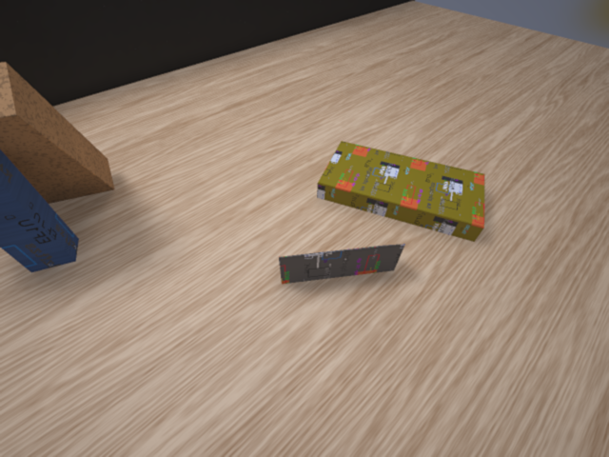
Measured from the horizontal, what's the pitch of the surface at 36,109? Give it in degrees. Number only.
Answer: 90
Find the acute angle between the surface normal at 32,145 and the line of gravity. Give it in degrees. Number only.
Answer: 59
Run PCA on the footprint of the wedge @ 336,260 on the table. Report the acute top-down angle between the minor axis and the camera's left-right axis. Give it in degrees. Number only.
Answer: 81
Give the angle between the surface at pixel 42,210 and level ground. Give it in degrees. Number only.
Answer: 90
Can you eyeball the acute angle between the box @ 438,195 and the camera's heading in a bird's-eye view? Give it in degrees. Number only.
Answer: 69
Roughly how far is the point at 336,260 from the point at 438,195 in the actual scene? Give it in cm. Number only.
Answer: 15.7
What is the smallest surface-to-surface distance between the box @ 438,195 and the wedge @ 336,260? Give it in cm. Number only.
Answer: 4.2
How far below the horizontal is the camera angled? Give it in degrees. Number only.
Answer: 49
